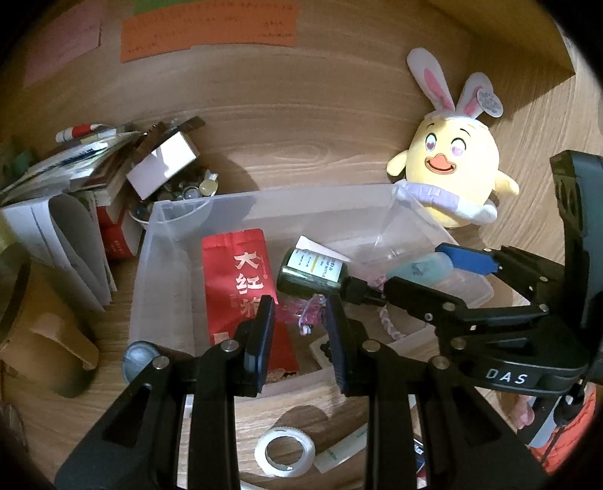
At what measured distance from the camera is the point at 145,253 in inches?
5.20

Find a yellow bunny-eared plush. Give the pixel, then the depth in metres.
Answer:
(452, 177), 0.249 metres

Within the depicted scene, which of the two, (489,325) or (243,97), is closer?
(489,325)

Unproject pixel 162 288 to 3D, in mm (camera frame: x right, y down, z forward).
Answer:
(-103, 34, 148)

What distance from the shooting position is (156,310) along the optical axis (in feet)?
0.416

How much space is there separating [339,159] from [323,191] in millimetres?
149

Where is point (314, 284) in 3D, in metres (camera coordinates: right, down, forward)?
(0.011, 0.032, 0.180)

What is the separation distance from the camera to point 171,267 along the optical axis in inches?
7.08

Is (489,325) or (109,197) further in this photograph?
(109,197)

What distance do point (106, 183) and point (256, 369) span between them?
0.206 meters

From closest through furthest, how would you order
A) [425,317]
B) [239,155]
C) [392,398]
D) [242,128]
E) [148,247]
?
[392,398] → [425,317] → [148,247] → [242,128] → [239,155]

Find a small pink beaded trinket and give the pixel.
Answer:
(311, 313)

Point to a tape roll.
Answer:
(285, 450)

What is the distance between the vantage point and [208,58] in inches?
7.18

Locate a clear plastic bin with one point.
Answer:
(264, 200)

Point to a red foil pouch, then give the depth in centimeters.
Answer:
(241, 275), 18.0 centimeters

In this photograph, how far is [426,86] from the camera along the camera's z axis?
253 millimetres

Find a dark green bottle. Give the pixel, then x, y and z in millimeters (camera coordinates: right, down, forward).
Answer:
(313, 271), at (10, 22, 181)

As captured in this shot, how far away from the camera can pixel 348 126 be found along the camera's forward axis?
0.301 meters

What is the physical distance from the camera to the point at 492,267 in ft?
0.442

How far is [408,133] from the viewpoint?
0.333 meters

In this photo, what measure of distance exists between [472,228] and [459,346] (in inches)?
14.40

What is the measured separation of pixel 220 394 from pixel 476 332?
0.364ft
